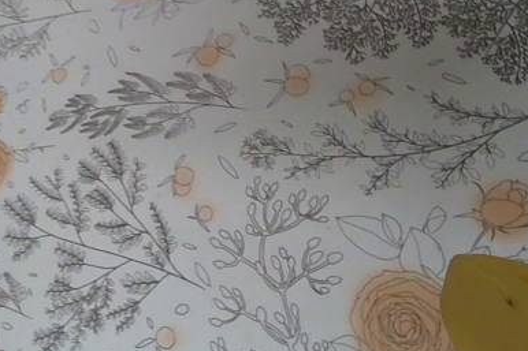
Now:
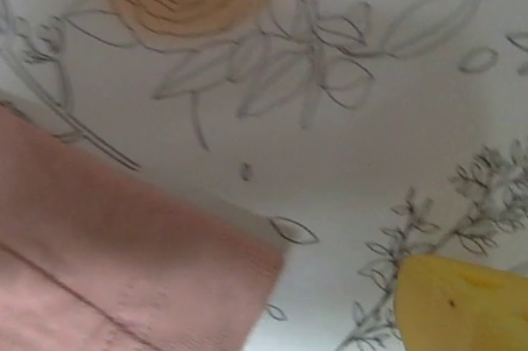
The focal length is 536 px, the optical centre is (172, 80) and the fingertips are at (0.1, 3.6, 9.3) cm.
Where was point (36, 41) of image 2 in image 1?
[310, 350]
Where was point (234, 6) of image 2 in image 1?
out of view
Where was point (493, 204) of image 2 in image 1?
out of view
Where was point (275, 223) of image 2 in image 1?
out of view
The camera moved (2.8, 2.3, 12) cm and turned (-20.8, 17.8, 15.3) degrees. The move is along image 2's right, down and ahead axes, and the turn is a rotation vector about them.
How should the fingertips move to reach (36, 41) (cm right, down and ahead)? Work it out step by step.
Same point in image 1: (310, 350)
Lens distortion: small
With the camera's turn undone = (310, 350) rotated by (20.8, -17.8, -15.3) degrees = (169, 113)
Shift in x = 169 - 36 = 133 px
Pixels from centre = 169 - 172 = -3 px
Depth = (focal length * move right - pixels from centre * move ahead) / shift = (536 * 2.8 - (-3) * 12) / 133 = (1500.8 - (-36)) / 133 = 1536.8 / 133 = 11.6 cm
Right of the camera = (x - centre x) * depth / focal length = (36 - 172) * 11.6 / 536 = -2.9 cm
Down from the camera = (y - centre y) * depth / focal length = (41 - 80) * 11.6 / 536 = -0.8 cm
Offset = (right, down, depth) - fingertips = (-2.9, -0.8, 11.6) - (0.1, 3.6, 9.3) = (-3.0, -4.4, 2.3) cm
Would the fingertips close on that exact spot? no
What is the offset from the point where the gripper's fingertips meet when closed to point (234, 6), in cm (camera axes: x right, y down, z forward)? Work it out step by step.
Same point in image 1: out of view, so can't triangulate
Depth by eye: about 10.4 cm
Right of the camera = (x - centre x) * depth / focal length = (234 - 172) * 10.4 / 536 = 1.2 cm
Down from the camera = (y - centre y) * depth / focal length = (6 - 80) * 10.4 / 536 = -1.4 cm
Offset = (right, down, depth) - fingertips = (1.2, -1.4, 10.4) - (0.1, 3.6, 9.3) = (1.1, -5.0, 1.1) cm
Would the fingertips close on that exact spot? no
